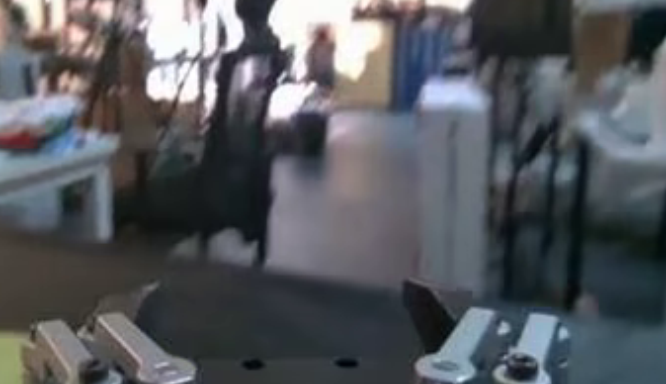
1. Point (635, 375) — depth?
Estimated at 0.33 meters.
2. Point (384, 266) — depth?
Estimated at 2.04 meters.
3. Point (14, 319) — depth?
Estimated at 0.40 meters.
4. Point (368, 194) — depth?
Estimated at 2.60 meters.
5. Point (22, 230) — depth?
Estimated at 0.53 meters.
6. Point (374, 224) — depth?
Estimated at 2.33 meters.
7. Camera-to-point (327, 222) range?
Roughly 2.36 meters from the viewpoint.
